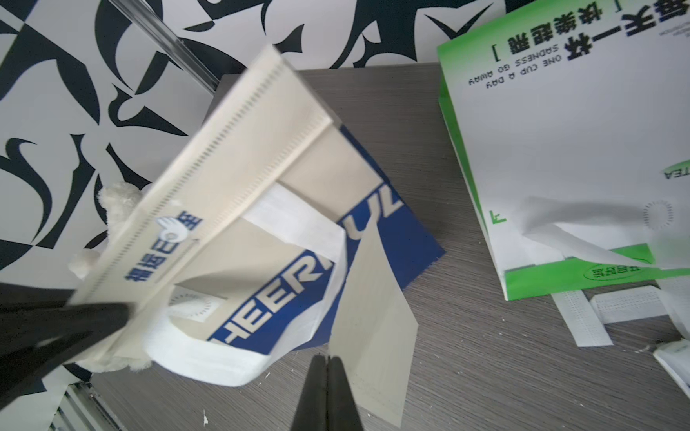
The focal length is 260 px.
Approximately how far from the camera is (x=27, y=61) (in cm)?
41.0

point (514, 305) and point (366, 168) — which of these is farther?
point (514, 305)

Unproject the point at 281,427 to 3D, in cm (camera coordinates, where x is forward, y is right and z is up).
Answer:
(34.5, -8.6, -26.4)

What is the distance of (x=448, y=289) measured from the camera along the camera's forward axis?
0.32m

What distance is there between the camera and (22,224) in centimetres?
43.5

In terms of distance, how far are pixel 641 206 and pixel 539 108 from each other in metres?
0.12

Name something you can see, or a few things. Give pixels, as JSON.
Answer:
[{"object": "plain cream paper receipt", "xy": [373, 327]}]

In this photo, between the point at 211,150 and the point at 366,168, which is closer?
the point at 211,150

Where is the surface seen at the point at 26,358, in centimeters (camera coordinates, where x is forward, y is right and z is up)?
(12.1, -15.6, -6.6)

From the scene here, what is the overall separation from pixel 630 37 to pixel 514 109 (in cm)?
9.8

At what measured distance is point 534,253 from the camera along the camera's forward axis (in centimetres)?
27.4

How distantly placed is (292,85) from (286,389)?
0.38m

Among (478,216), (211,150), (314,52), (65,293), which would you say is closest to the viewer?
(211,150)

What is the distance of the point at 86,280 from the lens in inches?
4.71

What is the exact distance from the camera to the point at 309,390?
0.246 ft

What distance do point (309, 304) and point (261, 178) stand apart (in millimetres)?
96

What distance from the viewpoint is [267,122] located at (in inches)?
3.89

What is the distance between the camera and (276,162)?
11.1 cm
